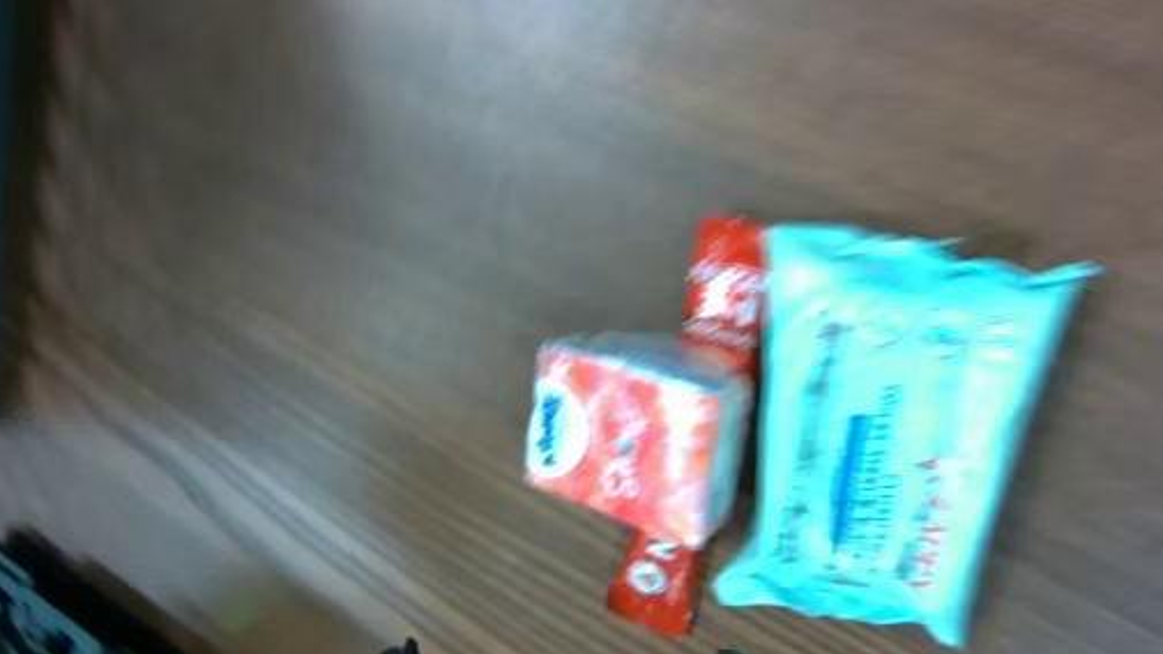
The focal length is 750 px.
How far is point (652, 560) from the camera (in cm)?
27.7
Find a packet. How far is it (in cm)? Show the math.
Pixel: (910, 332)
Edge pixels: (873, 621), (934, 242)
Size in pixels = sqrt((934 - 873)**2 + (621 - 242)**2) = 384 px
Physical size ~ 11.9 cm
Distance from the camera = focal length * physical size / size in pixels = 750 * 11.9 / 384 = 23.2 cm
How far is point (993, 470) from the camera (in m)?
0.211
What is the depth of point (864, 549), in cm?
22.9
